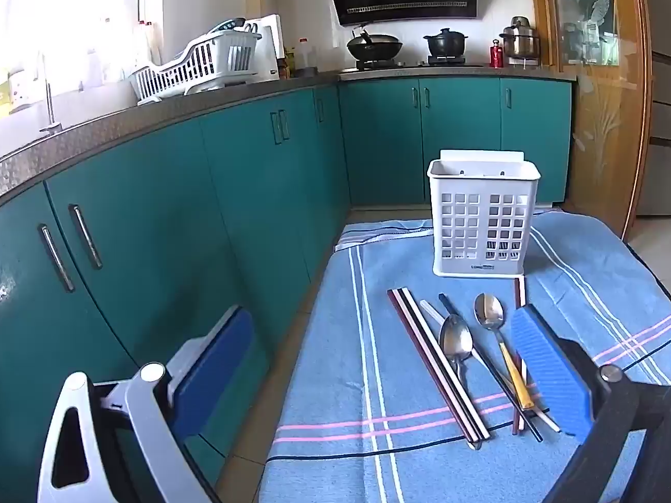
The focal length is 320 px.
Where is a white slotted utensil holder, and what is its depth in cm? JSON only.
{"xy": [479, 222], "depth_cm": 40.5}
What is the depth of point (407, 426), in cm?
24.6
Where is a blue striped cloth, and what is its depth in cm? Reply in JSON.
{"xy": [422, 471], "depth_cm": 20.0}
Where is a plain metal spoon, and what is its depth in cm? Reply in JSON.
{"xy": [456, 345], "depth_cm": 32.4}
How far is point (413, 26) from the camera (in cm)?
178.3
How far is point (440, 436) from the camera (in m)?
0.232
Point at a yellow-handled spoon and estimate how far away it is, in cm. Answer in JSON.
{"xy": [499, 343], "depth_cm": 32.5}
